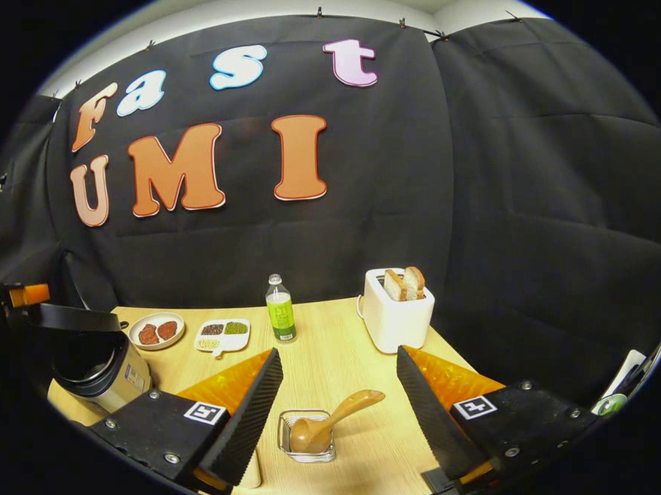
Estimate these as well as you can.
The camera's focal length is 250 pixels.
is the spot at pixel (483, 223) closer than 1400mm to the camera -> Yes
Depth-wise, which is further back, the wooden spoon at pixel (332, 421) or the spot at pixel (498, 318)? -> The spot at pixel (498, 318)
Estimate the extra distance from the camera to the spot at pixel (143, 266) compared with the wooden table at pixel (332, 360). -> 196mm
